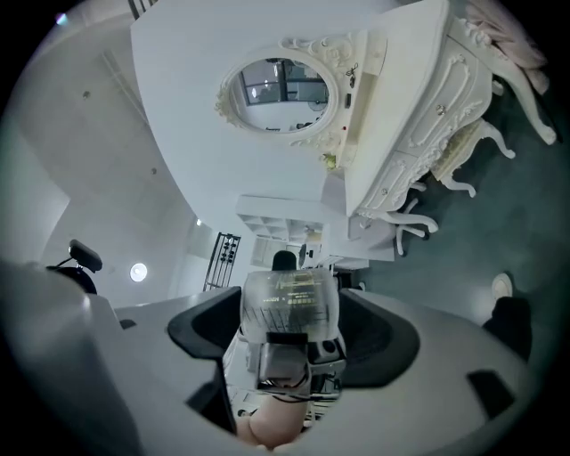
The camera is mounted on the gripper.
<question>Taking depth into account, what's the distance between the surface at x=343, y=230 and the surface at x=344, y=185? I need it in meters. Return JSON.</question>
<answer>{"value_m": 0.48}</answer>
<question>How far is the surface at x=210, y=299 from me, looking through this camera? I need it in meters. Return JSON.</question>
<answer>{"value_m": 0.08}</answer>
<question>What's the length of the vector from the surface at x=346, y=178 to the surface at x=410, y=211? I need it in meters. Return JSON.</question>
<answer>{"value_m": 0.66}</answer>
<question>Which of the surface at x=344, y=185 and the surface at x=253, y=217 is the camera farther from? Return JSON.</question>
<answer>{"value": "surface at x=253, y=217"}</answer>
